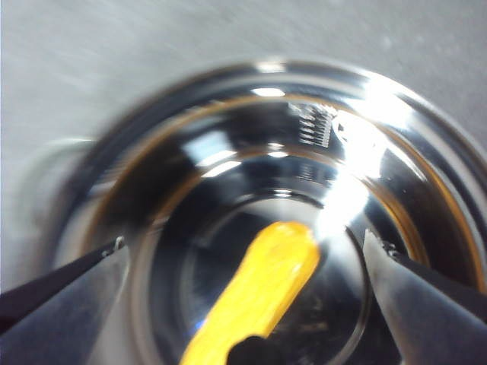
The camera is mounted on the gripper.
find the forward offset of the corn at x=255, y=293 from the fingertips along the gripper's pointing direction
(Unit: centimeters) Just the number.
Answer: 4.7
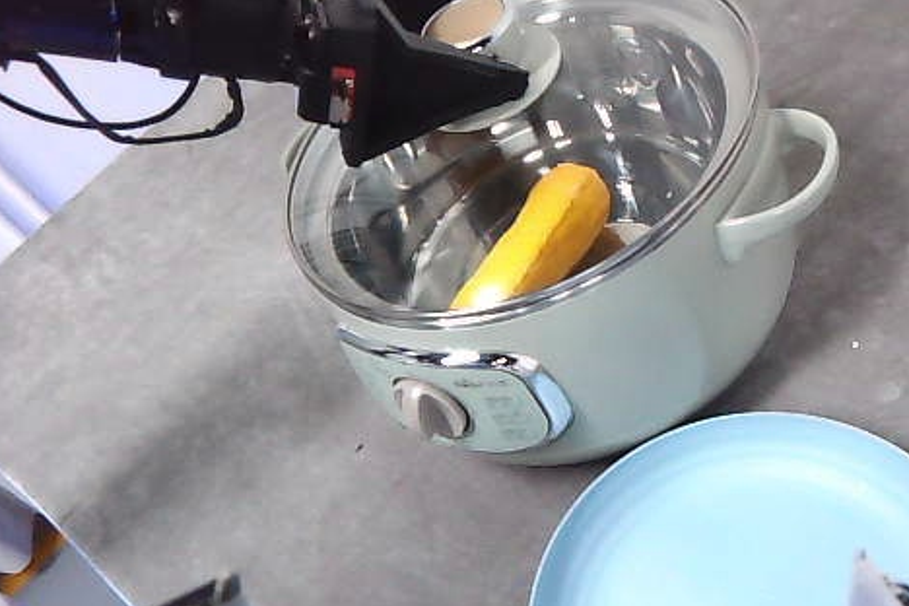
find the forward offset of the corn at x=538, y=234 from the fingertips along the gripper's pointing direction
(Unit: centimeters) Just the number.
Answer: 34.0
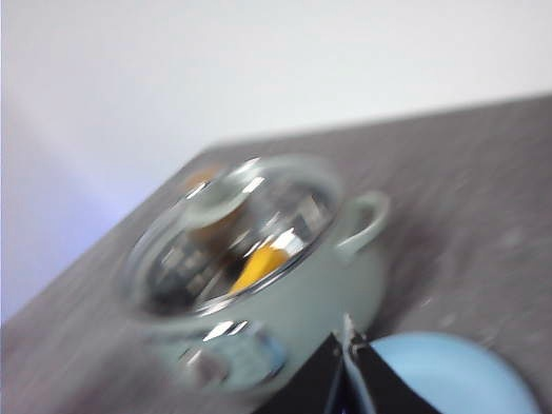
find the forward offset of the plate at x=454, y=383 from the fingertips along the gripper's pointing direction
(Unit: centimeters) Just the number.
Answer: 20.9
